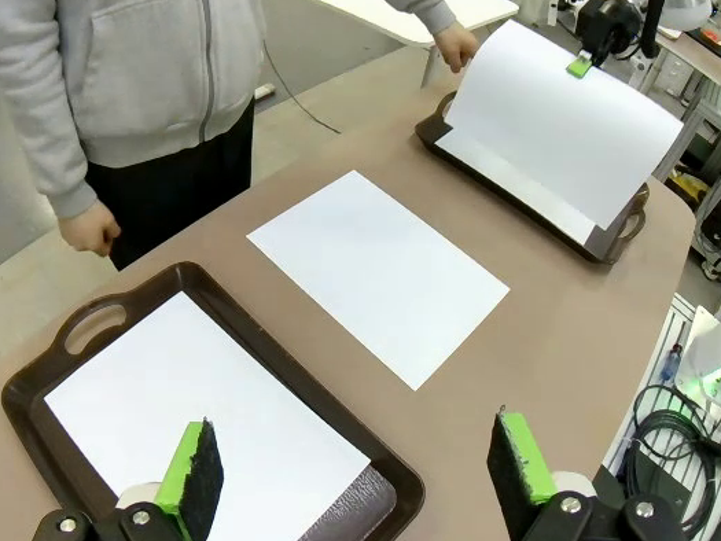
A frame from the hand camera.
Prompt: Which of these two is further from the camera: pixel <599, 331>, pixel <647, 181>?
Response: Pixel <647, 181>.

